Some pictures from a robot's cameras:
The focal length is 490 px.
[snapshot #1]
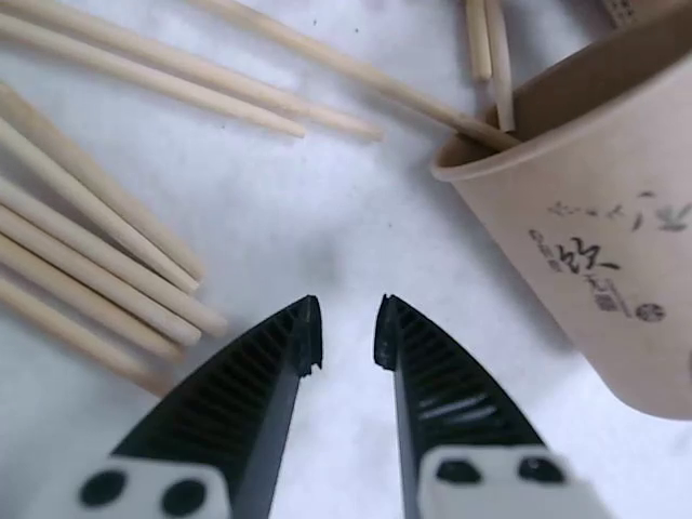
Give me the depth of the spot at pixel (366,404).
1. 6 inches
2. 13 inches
1
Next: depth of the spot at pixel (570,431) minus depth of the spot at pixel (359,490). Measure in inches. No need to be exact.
1 inch.
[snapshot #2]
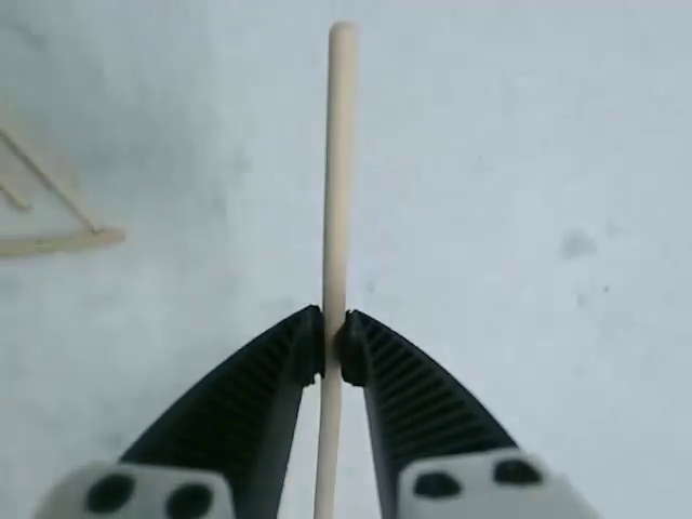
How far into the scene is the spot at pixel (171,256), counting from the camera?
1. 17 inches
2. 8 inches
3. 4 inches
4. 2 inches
2
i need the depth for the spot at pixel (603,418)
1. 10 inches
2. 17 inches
1
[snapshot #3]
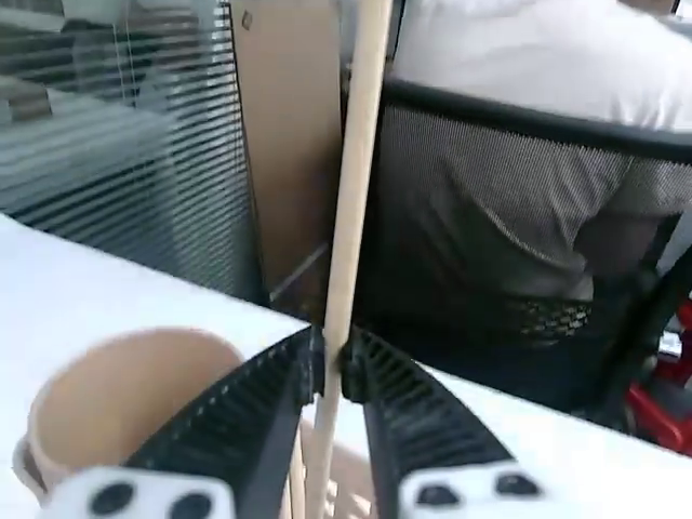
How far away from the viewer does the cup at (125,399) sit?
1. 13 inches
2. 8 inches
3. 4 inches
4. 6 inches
2
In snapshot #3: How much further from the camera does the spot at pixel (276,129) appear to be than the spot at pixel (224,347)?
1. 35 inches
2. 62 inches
1
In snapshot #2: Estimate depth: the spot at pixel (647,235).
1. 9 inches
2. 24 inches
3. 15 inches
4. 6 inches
1
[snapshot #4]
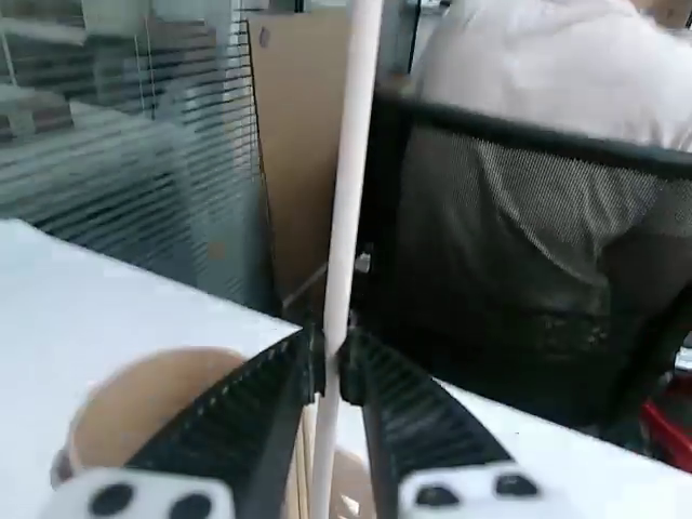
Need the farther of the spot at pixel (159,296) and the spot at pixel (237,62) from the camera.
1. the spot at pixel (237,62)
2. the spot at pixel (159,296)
1
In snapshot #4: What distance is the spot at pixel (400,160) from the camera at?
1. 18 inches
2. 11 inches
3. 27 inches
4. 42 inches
3
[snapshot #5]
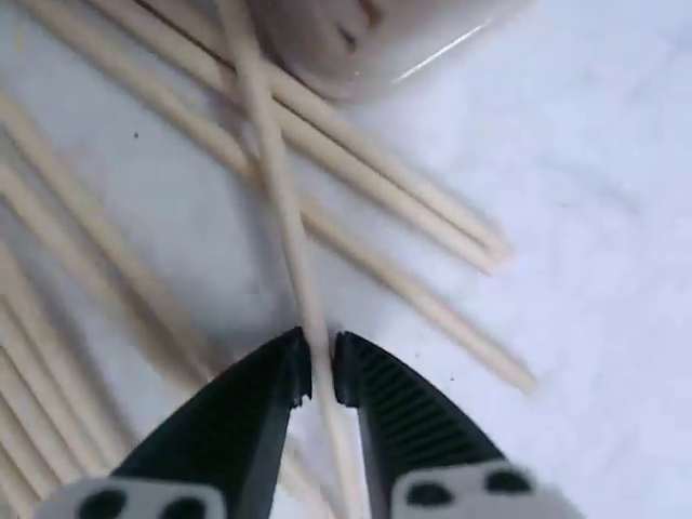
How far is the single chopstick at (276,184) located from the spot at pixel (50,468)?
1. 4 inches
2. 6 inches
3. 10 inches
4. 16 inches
1
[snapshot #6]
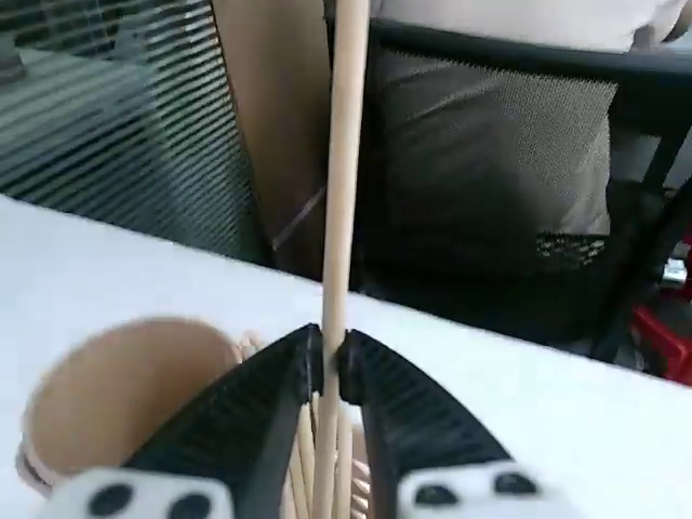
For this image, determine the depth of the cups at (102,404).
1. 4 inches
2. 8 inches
2
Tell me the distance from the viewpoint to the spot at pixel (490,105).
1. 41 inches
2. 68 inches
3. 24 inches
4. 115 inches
3
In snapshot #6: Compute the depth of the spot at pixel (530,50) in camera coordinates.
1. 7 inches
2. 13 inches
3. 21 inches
3
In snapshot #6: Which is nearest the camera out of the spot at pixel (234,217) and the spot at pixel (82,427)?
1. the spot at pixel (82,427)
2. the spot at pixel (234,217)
1
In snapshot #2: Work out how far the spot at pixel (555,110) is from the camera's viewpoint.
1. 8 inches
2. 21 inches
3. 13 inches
1
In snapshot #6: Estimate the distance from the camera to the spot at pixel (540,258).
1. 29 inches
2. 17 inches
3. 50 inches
1
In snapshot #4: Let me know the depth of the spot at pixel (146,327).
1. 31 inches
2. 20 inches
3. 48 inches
2
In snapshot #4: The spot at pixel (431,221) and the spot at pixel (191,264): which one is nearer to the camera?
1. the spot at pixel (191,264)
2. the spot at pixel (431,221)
2
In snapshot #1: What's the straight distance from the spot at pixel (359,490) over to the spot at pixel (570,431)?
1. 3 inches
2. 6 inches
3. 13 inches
1
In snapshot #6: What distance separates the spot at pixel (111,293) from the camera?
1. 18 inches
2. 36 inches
1
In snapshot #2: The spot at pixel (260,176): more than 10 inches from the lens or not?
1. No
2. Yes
1
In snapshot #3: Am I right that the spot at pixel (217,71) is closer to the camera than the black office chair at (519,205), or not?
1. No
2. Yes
1
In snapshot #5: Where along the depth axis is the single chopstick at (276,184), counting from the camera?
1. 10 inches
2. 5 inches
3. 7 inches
2
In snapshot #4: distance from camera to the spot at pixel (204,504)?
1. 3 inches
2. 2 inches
1
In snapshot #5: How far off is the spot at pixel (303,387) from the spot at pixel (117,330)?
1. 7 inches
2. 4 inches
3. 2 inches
3
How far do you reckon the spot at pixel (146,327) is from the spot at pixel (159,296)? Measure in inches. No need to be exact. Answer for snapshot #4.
2 inches.
